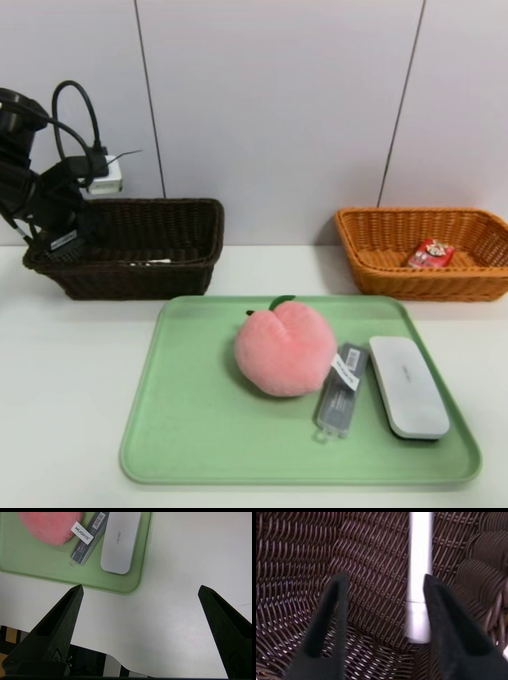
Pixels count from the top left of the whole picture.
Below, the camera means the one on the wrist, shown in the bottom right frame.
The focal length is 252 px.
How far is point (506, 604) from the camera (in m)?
0.117
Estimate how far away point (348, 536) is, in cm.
26.0
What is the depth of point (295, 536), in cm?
22.8
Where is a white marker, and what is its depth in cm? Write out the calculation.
Location: (420, 552)
Edges: (408, 550), (431, 551)
Apparent span = sqrt((431 - 408)**2 + (551 - 550)**2) = 23 px
Actual span ~ 2.0 cm
Distance from the camera = focal length * actual span / apparent span = 252 * 2.0 / 23 = 21.9 cm
